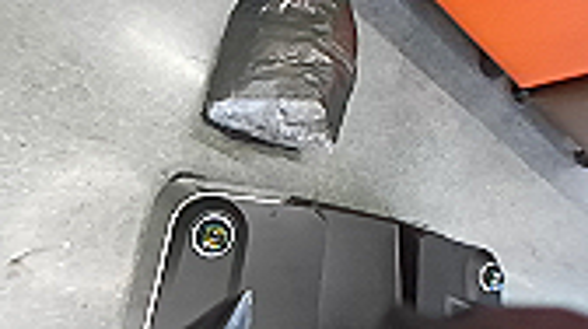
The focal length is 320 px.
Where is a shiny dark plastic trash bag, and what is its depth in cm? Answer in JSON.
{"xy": [281, 78], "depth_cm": 52.3}
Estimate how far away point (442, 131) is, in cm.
101.6
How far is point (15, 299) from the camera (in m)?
0.57
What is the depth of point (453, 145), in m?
1.03
